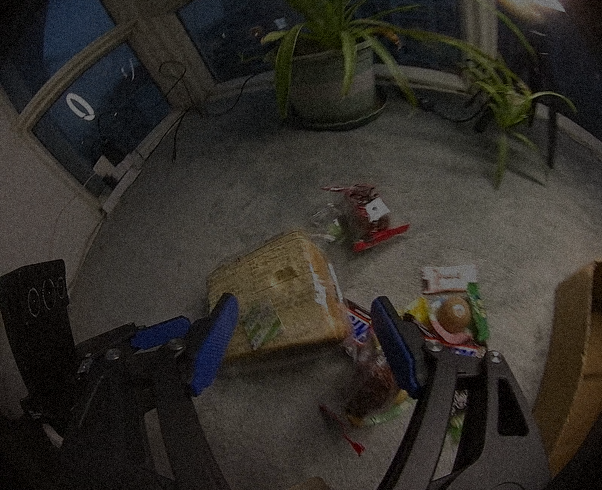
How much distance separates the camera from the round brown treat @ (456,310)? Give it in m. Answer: 0.135 m
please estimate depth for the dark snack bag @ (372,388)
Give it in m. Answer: 0.111 m
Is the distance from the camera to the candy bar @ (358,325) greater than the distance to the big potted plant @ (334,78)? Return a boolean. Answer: False
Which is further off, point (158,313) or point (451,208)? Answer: Point (158,313)
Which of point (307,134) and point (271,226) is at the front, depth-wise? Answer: Point (271,226)
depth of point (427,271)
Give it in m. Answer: 0.171 m
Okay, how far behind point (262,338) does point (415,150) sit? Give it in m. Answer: 0.091 m
